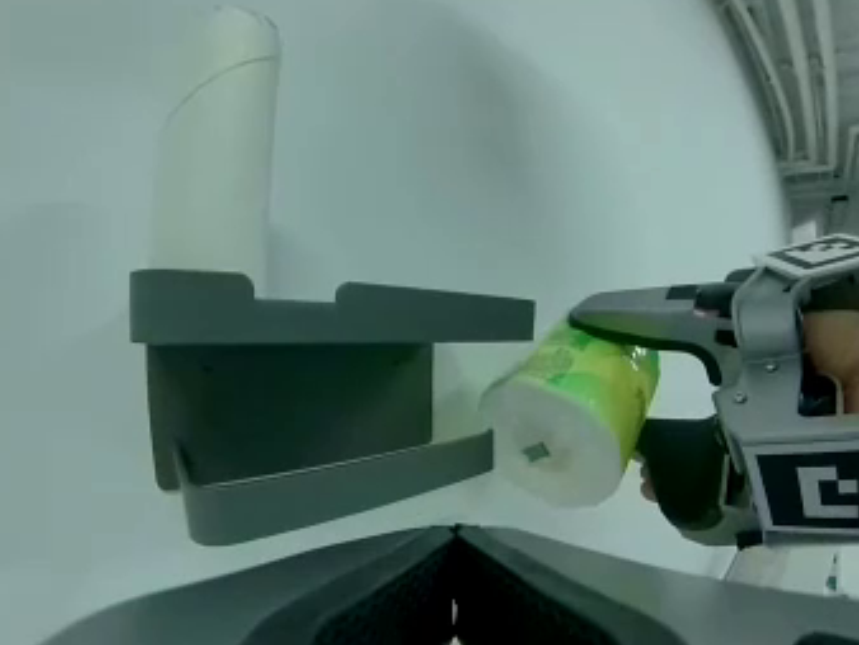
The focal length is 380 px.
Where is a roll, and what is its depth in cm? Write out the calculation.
Position in the image: (562, 415)
Endpoints: (487, 390), (636, 440)
Span in pixels = √((636 − 487)² + (440 − 390)²) = 157 px
True span ≈ 8.8 cm
Depth = focal length × true span / span in pixels = 380 × 8.8 / 157 = 21.3 cm
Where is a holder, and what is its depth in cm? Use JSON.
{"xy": [313, 397], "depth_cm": 20.3}
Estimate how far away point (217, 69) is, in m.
0.095
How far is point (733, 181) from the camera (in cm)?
80.2
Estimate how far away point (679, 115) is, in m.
0.555
